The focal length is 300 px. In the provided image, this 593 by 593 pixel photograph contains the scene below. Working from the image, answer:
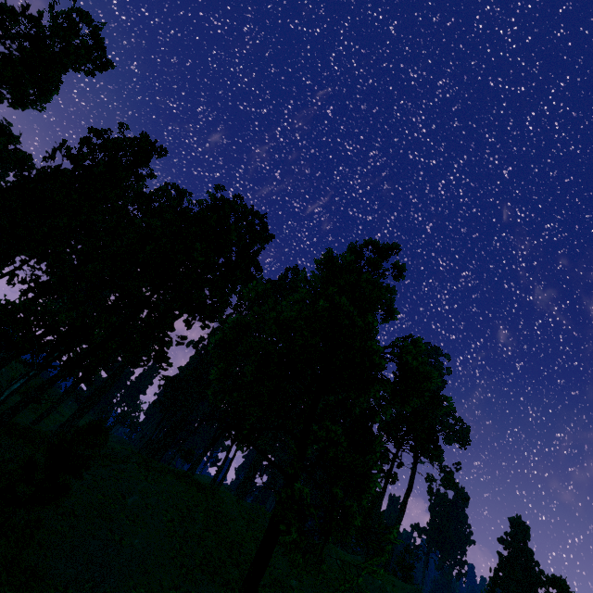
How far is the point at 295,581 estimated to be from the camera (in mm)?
24812

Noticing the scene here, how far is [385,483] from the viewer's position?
140 feet

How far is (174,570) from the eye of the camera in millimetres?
18875

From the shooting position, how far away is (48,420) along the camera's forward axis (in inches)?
2076

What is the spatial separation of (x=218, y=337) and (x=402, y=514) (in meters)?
72.4

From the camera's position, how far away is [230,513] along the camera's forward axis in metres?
27.8

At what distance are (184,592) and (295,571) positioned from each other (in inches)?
648

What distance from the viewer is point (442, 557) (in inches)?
3145

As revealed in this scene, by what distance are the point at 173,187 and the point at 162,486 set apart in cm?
4032

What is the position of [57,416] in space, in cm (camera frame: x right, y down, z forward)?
(-4833, 2431, 6006)

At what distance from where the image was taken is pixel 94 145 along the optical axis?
1195 inches

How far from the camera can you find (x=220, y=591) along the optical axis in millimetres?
18906

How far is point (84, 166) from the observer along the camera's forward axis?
1081 inches

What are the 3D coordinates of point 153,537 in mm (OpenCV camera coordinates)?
(-9400, 15849, 19469)

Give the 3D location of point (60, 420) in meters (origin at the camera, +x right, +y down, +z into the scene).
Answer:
(-45.93, 24.09, 57.75)

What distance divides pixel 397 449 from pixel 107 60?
2528 inches
